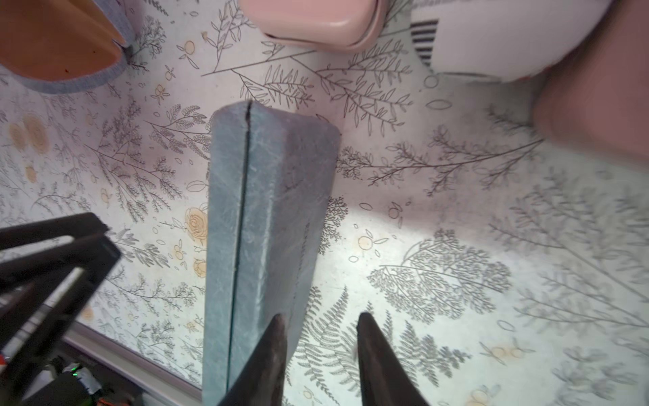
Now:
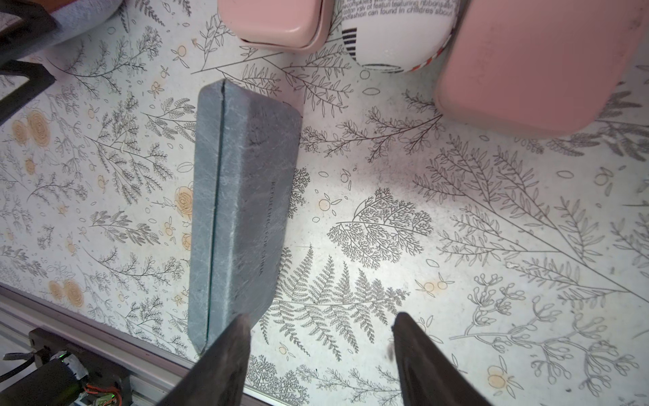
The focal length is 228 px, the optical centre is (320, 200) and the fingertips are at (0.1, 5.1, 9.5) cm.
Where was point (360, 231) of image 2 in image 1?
[411, 278]
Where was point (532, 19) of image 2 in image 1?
out of view
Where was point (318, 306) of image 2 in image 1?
[351, 355]
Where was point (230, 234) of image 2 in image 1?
[256, 306]
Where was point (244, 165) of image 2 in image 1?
[276, 219]
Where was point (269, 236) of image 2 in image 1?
[299, 285]
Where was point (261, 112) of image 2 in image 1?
[300, 145]
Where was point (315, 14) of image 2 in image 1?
[372, 2]
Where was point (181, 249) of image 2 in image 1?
[193, 275]
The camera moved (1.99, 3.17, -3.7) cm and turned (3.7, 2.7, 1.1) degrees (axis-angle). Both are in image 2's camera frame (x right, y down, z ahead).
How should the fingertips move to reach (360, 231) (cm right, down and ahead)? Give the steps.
Match in image 1: (411, 278)
Lens distortion: small
Corrected for the turn = (411, 278) rotated by (-3.7, -2.7, -1.1) degrees = (402, 292)
Shift in y = 292 - 231 = 61 px
Pixels from centre = 292 - 200 = 92 px
Depth = (focal length × move down - pixels from centre × move ahead) / shift = (228 × 3.17 - 92 × (-3.7)) / 61 = (722.76 - (-340.4)) / 61 = 1063.16 / 61 = 17.4 cm
Right of the camera ≈ 3.1 cm
Down from the camera ≈ 2.2 cm
From the fingertips = (right, down, depth) - fingertips = (3.1, 2.2, 17.4) - (0.1, 5.1, 9.5) = (3.0, -2.9, 7.9) cm
Between the fingers? no
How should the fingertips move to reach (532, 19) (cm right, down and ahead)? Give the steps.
Match in image 1: out of view, so can't triangulate
Depth by eye ≈ 11.1 cm
Right of the camera ≈ 10.4 cm
Down from the camera ≈ -8.3 cm
From the fingertips = (right, down, depth) - fingertips = (10.4, -8.3, 11.1) - (0.1, 5.1, 9.5) = (10.3, -13.4, 1.6) cm
Between the fingers? no
